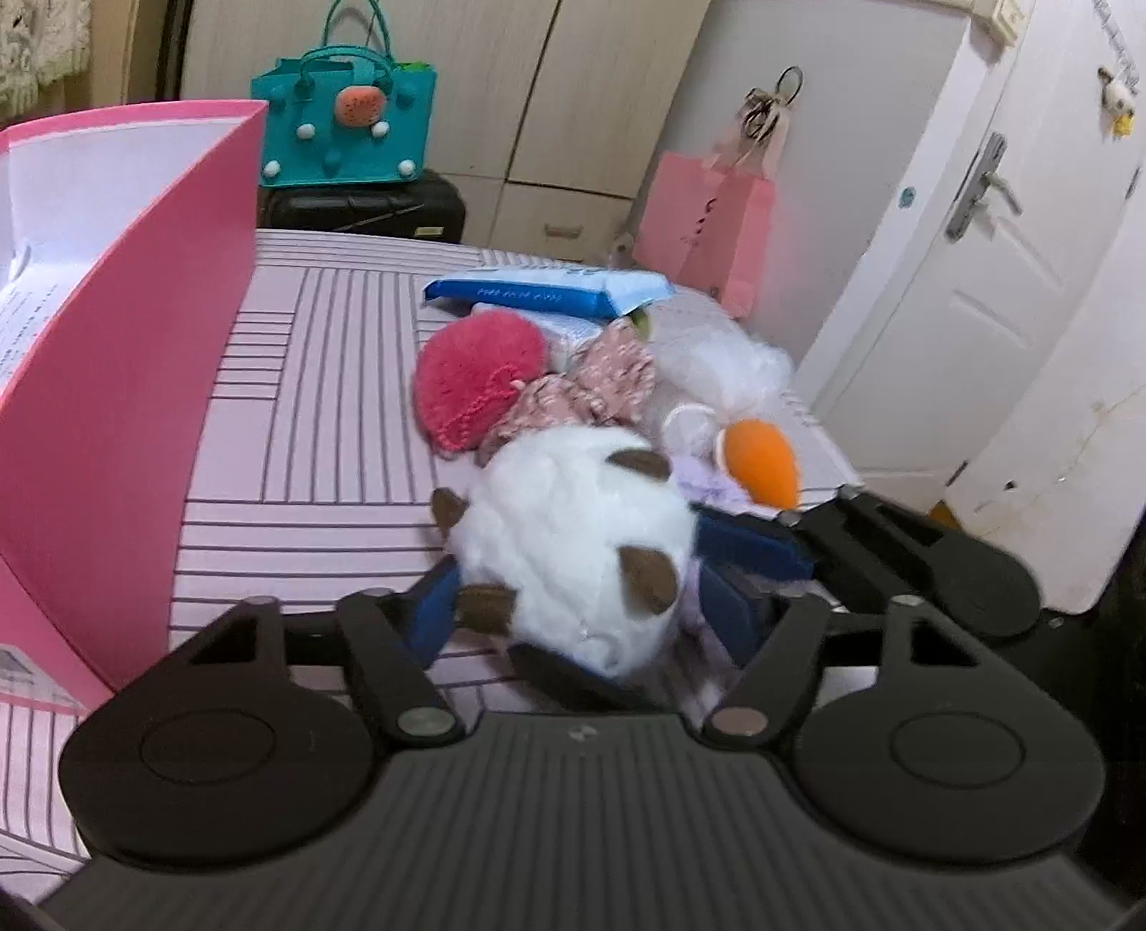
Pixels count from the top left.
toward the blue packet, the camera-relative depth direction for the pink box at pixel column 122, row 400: farther
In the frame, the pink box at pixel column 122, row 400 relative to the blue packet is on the left.
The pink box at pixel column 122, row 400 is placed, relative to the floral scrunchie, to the left in this shot.
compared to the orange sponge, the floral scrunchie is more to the left in this shot.
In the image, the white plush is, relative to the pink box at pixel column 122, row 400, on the right.
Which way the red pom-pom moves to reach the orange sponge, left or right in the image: right.
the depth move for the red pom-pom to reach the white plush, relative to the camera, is closer
